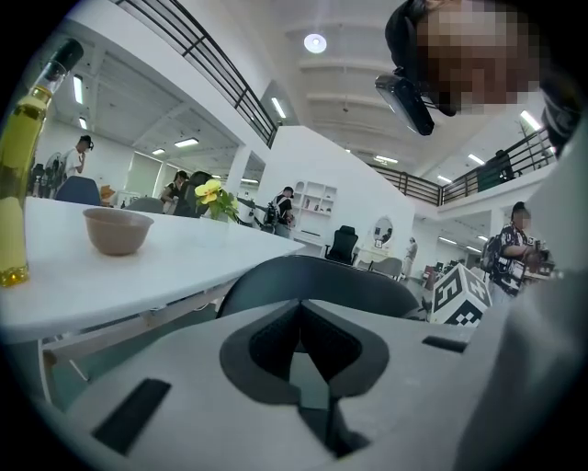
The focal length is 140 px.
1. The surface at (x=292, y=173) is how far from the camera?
About 10.1 feet
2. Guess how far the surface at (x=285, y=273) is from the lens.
About 0.8 feet
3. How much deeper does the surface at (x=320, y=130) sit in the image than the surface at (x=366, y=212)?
About 9.6 feet
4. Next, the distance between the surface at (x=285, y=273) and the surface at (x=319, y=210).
About 9.1 feet
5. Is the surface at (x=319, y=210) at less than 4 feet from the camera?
No
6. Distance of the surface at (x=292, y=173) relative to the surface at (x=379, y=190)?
About 6.5 feet
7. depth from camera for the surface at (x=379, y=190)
About 8.6 feet
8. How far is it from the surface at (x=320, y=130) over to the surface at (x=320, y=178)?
About 15.2 feet
